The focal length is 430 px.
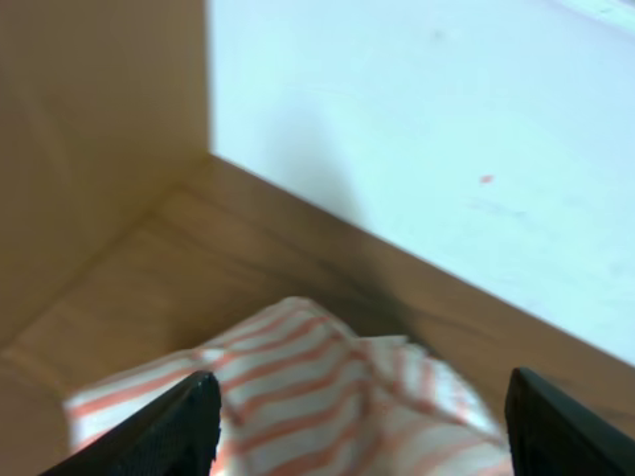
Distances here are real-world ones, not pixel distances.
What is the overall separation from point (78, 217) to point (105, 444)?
463 millimetres

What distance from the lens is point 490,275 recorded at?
1.805ft

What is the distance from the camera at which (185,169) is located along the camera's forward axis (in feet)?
1.971

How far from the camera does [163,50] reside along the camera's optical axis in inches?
18.49

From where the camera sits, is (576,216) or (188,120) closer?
(576,216)

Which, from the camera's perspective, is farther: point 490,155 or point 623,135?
point 490,155

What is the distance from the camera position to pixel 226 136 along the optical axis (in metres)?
0.610

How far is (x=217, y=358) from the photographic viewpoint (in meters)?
0.279

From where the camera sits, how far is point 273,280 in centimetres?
53.1

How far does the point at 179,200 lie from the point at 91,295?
160mm

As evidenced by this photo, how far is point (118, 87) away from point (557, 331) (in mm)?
597

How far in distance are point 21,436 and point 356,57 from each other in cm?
47.1

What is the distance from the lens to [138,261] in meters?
0.520

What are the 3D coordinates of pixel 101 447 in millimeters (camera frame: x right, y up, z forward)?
(-32, -31, 66)

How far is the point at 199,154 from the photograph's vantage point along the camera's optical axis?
2.013 ft

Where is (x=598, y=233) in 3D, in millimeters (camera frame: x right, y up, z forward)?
(302, 5, 434)

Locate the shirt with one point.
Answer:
(311, 396)

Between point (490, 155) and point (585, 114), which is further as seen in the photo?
point (490, 155)
